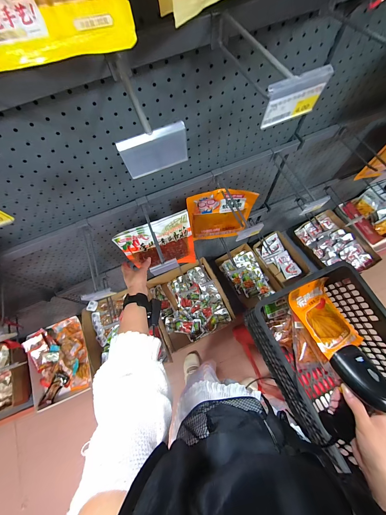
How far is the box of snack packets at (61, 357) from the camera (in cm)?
106.7
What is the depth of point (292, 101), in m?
0.21
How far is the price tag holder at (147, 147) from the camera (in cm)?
20.9
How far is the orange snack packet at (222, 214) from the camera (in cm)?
69.0
